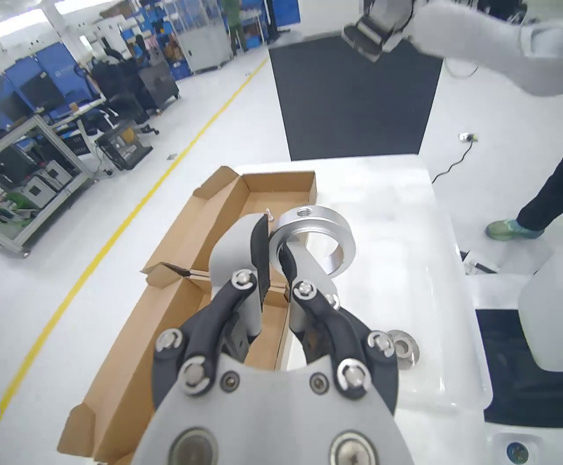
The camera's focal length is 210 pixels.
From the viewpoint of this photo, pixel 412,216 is 456 millimetres away.
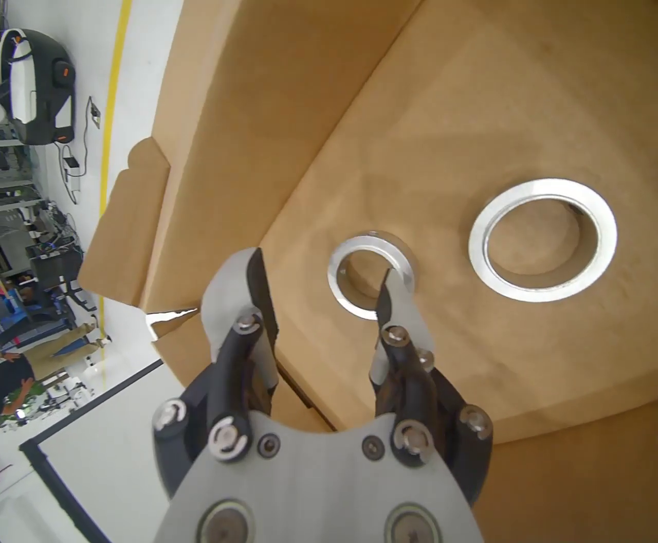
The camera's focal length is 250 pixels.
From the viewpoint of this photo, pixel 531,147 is 90 millimetres away.
